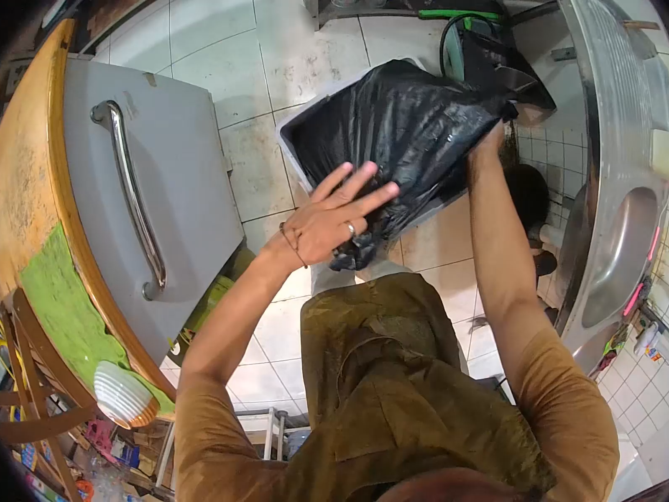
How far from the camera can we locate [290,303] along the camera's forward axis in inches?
46.72

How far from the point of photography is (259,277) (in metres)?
0.329

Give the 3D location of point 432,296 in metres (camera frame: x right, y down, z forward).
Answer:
(0.253, 0.117, 0.629)

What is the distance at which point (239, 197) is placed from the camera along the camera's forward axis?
978 mm

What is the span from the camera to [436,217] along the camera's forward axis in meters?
1.031

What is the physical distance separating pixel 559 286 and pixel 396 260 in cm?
73.0

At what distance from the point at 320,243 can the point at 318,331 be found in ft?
1.019

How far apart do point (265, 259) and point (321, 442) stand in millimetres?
239

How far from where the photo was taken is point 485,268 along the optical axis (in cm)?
31.7

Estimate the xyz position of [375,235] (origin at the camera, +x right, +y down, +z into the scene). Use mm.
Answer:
(54, -20, 334)

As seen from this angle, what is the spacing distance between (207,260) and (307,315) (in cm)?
29.4

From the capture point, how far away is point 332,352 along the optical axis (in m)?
0.518

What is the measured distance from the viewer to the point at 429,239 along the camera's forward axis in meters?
1.064

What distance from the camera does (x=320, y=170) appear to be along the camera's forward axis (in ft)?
1.385

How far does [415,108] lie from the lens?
30.0cm

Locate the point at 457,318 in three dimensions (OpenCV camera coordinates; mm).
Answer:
(661, 363, 1247)
